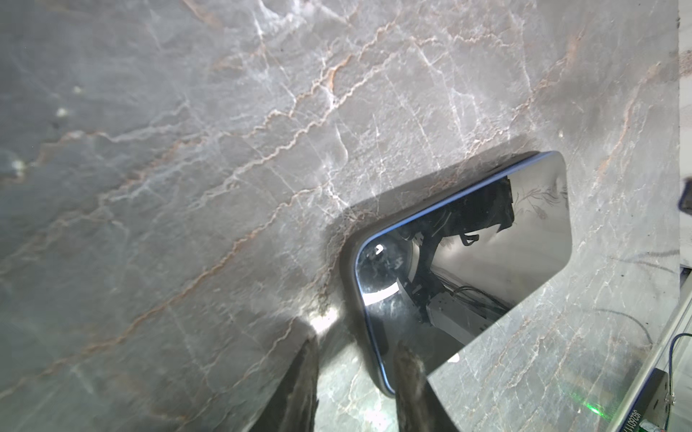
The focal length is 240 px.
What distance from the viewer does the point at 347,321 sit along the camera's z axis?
10.6cm

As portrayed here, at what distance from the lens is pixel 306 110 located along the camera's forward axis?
92 mm

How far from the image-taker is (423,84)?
116 millimetres

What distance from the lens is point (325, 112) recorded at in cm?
9.5

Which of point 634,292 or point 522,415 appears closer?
point 522,415

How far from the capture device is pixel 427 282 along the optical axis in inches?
4.44

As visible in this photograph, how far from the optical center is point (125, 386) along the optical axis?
7.3cm

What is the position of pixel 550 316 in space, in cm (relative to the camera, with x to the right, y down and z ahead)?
(15.1, 7.5, 18.6)

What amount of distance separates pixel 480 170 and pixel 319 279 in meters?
0.107

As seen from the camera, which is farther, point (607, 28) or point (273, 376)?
point (607, 28)

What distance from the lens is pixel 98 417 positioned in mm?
71

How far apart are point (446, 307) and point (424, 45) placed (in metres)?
0.119

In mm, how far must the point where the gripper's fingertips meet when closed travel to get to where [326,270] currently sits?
31

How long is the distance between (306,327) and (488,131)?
13.6cm

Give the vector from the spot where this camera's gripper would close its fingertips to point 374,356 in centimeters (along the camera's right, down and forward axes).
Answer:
(0.9, 0.7, 1.0)

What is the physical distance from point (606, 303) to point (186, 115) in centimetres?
35.2

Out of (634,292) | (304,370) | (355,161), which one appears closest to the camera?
(304,370)

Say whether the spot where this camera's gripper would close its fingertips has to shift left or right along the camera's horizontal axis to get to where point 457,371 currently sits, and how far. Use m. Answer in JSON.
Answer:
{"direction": "right", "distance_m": 0.061}

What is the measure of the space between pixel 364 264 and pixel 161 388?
0.251ft

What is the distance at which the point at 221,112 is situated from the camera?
79 mm

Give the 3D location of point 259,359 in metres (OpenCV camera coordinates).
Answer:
(-0.035, 0.051, 0.090)

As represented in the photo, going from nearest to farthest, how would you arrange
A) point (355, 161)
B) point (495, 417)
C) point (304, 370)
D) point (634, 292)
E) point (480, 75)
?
point (304, 370) < point (355, 161) < point (480, 75) < point (495, 417) < point (634, 292)

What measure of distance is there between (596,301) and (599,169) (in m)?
0.113

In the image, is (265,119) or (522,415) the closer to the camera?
(265,119)

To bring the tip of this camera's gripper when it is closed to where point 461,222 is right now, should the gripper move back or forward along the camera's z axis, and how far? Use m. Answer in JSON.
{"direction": "forward", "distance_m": 0.025}

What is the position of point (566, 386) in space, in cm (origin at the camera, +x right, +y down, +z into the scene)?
(17.9, 13.8, 20.5)

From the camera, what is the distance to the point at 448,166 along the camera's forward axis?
0.416 feet
